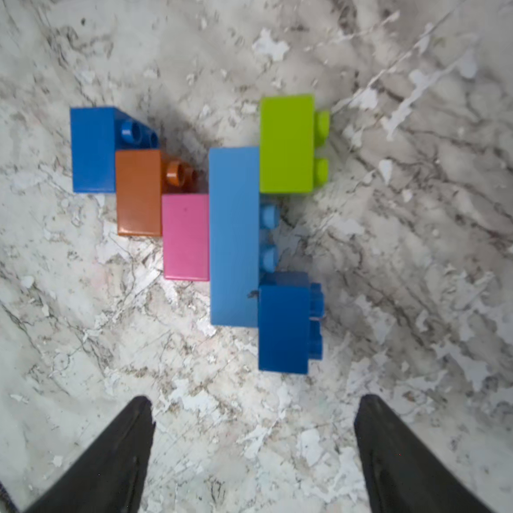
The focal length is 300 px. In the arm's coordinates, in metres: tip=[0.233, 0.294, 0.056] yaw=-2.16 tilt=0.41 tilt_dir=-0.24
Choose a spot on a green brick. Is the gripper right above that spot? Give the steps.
Green brick: at (286, 144)
Spot straight below the gripper: (264, 349)
Error right in the image ~ 0.009 m
Error up in the image ~ 0.083 m
Image right, in the arm's axes = (cos(yaw), sin(yaw)) = (cos(-2.16), sin(-2.16)) = (-0.556, -0.831)
Image up, in the arm's axes = (-sin(yaw), cos(yaw)) = (0.831, -0.556)
Move = error right * image right + error up * image up = 0.009 * (-0.556, -0.831) + 0.083 * (0.831, -0.556) = (0.064, -0.054) m
Goal = tip + move = (0.233, 0.294) + (0.064, -0.054) = (0.297, 0.240) m
Length of the move = sqrt(0.064**2 + (-0.054)**2) = 0.084 m
Lined up (within 0.02 m)? 0.084 >= 0.02, so no
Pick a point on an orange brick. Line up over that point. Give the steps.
Orange brick: at (138, 192)
Spot straight below the gripper: (264, 349)
Error right in the image ~ -0.047 m
Error up in the image ~ 0.068 m
Image right, in the arm's axes = (cos(yaw), sin(yaw)) = (cos(-2.16), sin(-2.16)) = (-0.556, -0.831)
Image up, in the arm's axes = (-sin(yaw), cos(yaw)) = (0.831, -0.556)
Move = error right * image right + error up * image up = -0.047 * (-0.556, -0.831) + 0.068 * (0.831, -0.556) = (0.083, 0.001) m
Goal = tip + move = (0.233, 0.294) + (0.083, 0.001) = (0.316, 0.295) m
Length of the move = sqrt(0.083**2 + 0.001**2) = 0.083 m
Lined up already (within 0.02 m)? 0.083 >= 0.02, so no
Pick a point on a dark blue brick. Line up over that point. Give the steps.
Dark blue brick: at (282, 327)
Spot straight below the gripper: (264, 349)
Error right in the image ~ 0.009 m
Error up in the image ~ 0.022 m
Image right, in the arm's axes = (cos(yaw), sin(yaw)) = (cos(-2.16), sin(-2.16)) = (-0.556, -0.831)
Image up, in the arm's axes = (-sin(yaw), cos(yaw)) = (0.831, -0.556)
Move = error right * image right + error up * image up = 0.009 * (-0.556, -0.831) + 0.022 * (0.831, -0.556) = (0.013, -0.020) m
Goal = tip + move = (0.233, 0.294) + (0.013, -0.020) = (0.246, 0.274) m
Length of the move = sqrt(0.013**2 + (-0.020)**2) = 0.024 m
Lined up already (within 0.02 m)? 0.024 >= 0.02, so no
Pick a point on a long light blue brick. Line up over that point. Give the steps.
Long light blue brick: at (233, 276)
Spot straight below the gripper: (264, 349)
Error right in the image ~ -0.009 m
Error up in the image ~ 0.039 m
Image right, in the arm's axes = (cos(yaw), sin(yaw)) = (cos(-2.16), sin(-2.16)) = (-0.556, -0.831)
Image up, in the arm's axes = (-sin(yaw), cos(yaw)) = (0.831, -0.556)
Move = error right * image right + error up * image up = -0.009 * (-0.556, -0.831) + 0.039 * (0.831, -0.556) = (0.037, -0.014) m
Goal = tip + move = (0.233, 0.294) + (0.037, -0.014) = (0.270, 0.280) m
Length of the move = sqrt(0.037**2 + (-0.014)**2) = 0.040 m
Lined up already (within 0.02 m)? 0.040 >= 0.02, so no
